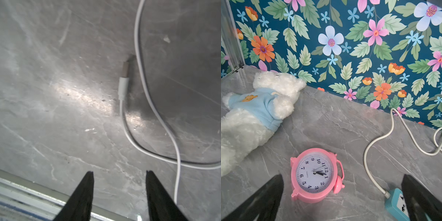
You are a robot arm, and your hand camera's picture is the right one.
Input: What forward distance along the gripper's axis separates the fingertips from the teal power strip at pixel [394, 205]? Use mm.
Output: Something like 105 mm.
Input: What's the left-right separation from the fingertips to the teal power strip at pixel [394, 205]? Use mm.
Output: 118 mm to the right or so.
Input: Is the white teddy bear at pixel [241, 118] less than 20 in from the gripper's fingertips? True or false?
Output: True
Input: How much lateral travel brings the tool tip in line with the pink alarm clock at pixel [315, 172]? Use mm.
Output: Looks like 68 mm to the left.
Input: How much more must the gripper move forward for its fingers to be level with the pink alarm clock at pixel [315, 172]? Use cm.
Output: Still 12.8 cm.
